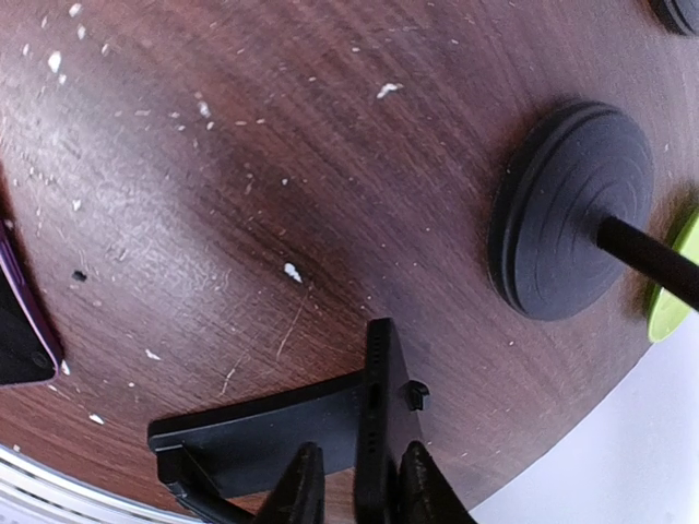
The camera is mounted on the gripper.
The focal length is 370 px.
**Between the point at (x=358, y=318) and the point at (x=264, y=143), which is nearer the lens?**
The point at (x=264, y=143)

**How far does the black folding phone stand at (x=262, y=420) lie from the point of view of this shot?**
14.7 cm

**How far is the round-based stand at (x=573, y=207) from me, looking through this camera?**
13.5 cm

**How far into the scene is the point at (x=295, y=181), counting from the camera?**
11.3 cm

